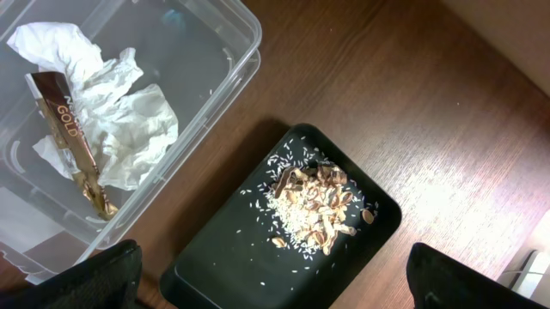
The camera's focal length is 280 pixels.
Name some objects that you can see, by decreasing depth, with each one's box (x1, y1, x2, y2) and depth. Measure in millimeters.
black tray: [161, 124, 401, 309]; 369 mm
clear plastic container: [0, 0, 261, 283]; 355 mm
crumpled white tissue: [8, 22, 178, 190]; 323 mm
brown gold coffee sachet: [25, 72, 118, 221]; 278 mm

